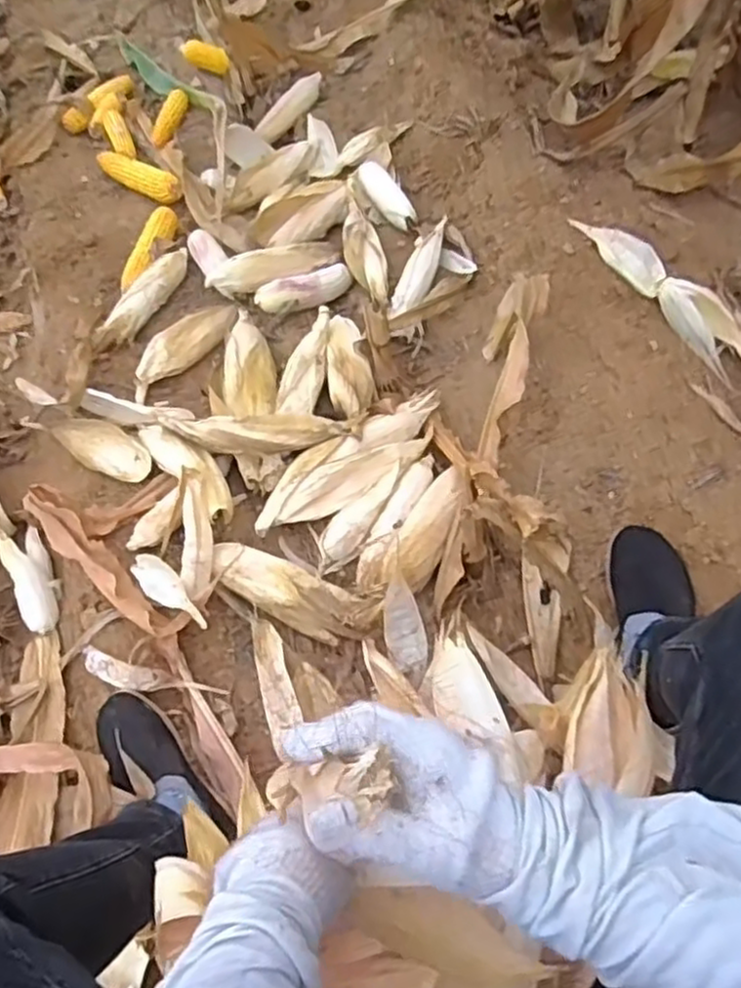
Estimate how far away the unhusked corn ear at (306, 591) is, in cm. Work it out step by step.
Edge pixels: (213, 559), (369, 630)
True size: about 23.2 cm
Apparent size = sqrt((369 - 213)^2 + (630 - 559)^2) = 171 px
Focal length: about 710 px
Depth = focal length * true size / apparent size = 710 * 23.2 / 171 = 96.3 cm
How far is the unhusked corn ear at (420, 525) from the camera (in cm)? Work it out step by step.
Edge pixels: (468, 480), (360, 589)
True size: about 20.6 cm
Apparent size = sqrt((468 - 360)^2 + (589 - 480)^2) = 153 px
Depth = focal length * true size / apparent size = 710 * 20.6 / 153 = 95.6 cm
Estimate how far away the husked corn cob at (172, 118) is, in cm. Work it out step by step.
Edge pixels: (183, 90), (155, 147)
True size: about 13.8 cm
Apparent size = sqrt((183 - 155)^2 + (147 - 90)^2) = 64 px
Depth = focal length * true size / apparent size = 710 * 13.8 / 64 = 153.1 cm
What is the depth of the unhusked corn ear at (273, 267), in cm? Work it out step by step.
Edge pixels: (209, 286), (337, 246)
True size: about 23.5 cm
Apparent size = sqrt((337 - 209)^2 + (286 - 246)^2) = 134 px
Depth = focal length * true size / apparent size = 710 * 23.5 / 134 = 124.5 cm
